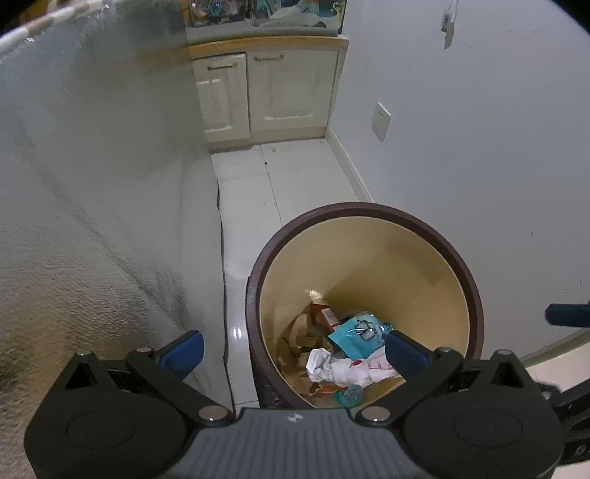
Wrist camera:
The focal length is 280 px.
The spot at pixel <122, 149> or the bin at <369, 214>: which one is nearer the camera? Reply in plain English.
In the depth comparison of the spot at pixel <122, 149> and the bin at <369, 214>, the closer one is the spot at pixel <122, 149>.

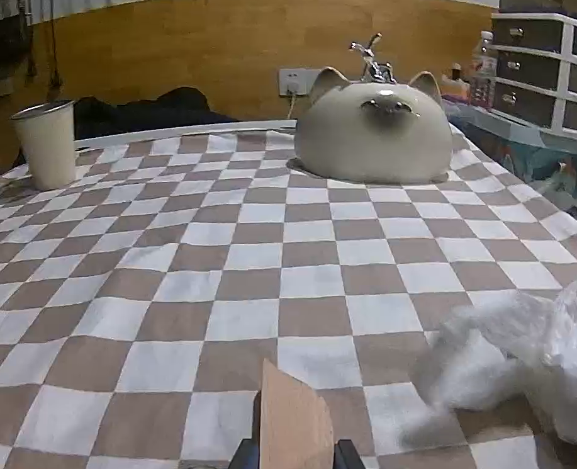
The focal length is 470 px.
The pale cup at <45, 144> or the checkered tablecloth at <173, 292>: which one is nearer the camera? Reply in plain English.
In the depth comparison of the pale cup at <45, 144> and the checkered tablecloth at <173, 292>, the closer one is the checkered tablecloth.

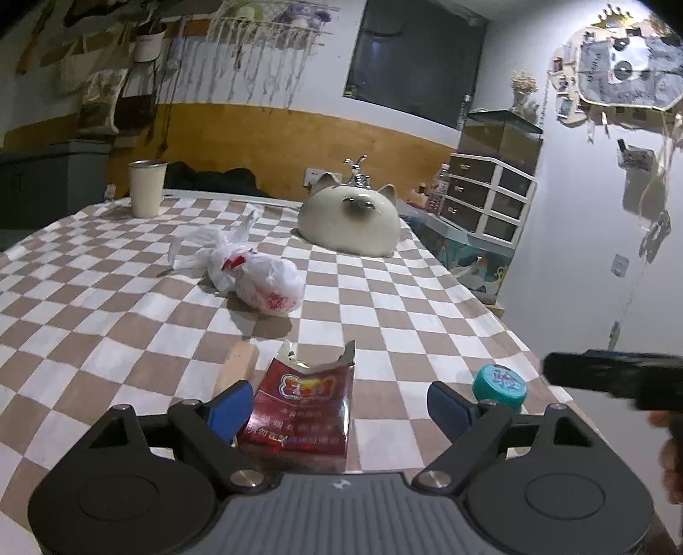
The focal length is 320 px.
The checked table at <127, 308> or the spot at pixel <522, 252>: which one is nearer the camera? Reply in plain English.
In the depth comparison of the checked table at <127, 308> and the spot at pixel <522, 252>, the closer one is the checked table at <127, 308>.

